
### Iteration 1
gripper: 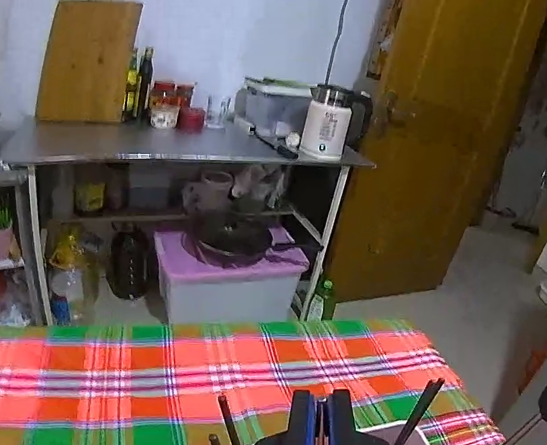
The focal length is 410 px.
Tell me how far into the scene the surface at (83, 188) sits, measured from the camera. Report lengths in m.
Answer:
Around 1.38 meters
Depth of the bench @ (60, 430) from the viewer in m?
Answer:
Around 0.36 meters
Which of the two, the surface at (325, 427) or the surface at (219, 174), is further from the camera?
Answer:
The surface at (219, 174)

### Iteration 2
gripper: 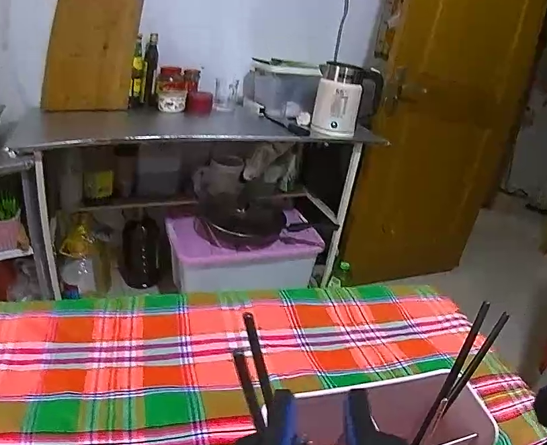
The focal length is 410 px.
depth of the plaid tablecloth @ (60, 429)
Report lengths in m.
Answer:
Around 0.31 meters
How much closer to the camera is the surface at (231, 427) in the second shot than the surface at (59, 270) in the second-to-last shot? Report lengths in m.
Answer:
1.00 meters
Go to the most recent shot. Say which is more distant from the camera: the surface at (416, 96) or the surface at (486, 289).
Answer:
The surface at (486, 289)
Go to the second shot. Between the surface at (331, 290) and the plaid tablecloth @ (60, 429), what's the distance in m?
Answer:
Around 0.41 meters
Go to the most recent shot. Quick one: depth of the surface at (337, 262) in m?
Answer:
Around 1.65 meters
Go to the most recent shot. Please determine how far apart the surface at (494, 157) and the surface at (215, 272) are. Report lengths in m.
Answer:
Around 1.47 meters
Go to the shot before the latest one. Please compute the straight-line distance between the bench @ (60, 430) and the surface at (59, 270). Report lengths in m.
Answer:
Around 1.13 meters
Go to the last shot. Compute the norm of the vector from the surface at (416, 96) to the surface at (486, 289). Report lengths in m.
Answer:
Around 1.20 meters
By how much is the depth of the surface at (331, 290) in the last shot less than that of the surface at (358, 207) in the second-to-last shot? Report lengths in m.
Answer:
1.06 meters
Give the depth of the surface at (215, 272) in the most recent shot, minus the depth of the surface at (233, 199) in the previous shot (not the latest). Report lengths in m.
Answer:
-0.28 meters
